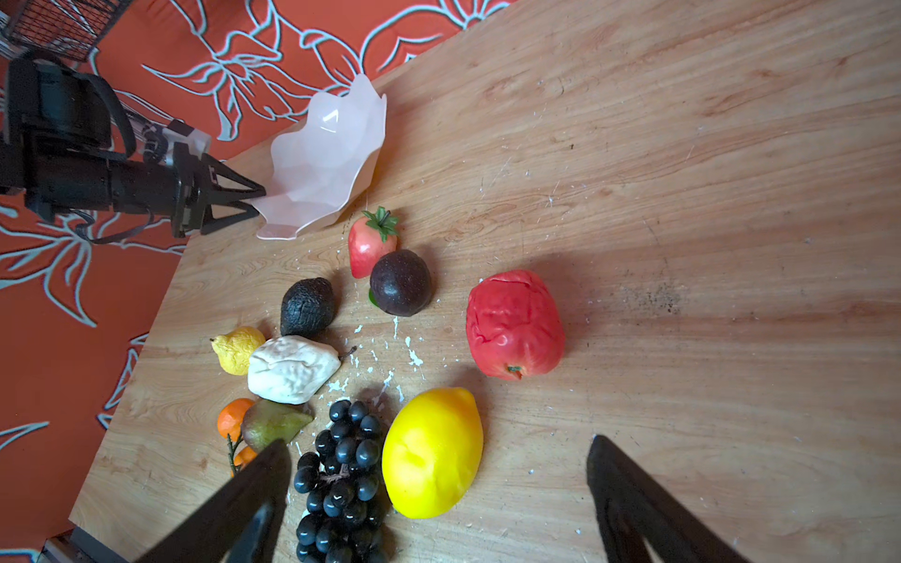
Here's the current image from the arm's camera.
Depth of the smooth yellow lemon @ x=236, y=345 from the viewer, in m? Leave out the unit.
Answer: 0.400
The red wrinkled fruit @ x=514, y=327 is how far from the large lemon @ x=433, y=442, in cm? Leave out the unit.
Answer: 9.1
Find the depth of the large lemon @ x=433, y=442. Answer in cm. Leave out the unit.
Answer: 21.3
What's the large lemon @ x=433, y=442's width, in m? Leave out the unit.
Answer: 0.070
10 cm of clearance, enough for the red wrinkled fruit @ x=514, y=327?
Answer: yes
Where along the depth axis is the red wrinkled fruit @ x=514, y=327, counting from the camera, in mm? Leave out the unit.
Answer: 204
